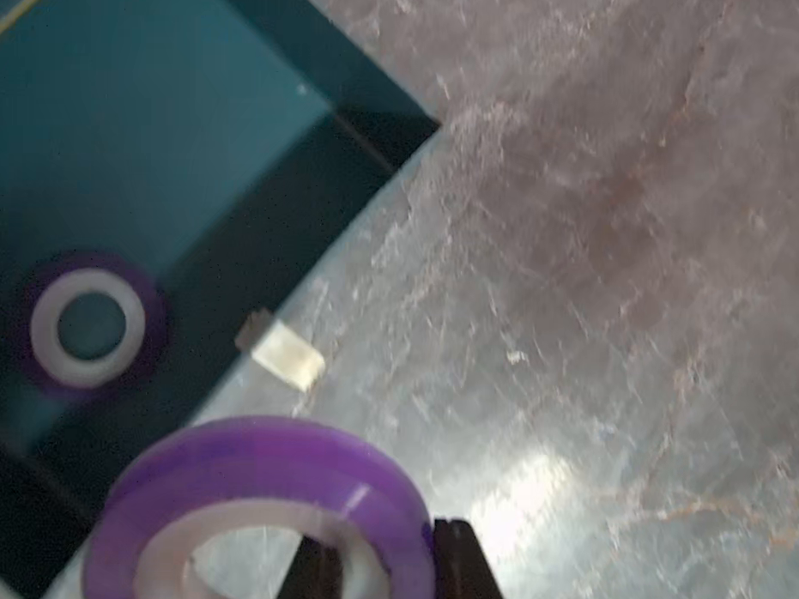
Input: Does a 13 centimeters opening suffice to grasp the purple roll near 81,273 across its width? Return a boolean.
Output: true
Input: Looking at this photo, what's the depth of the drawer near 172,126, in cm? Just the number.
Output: 24.3
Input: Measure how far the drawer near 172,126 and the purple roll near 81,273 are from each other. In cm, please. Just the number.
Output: 6.6
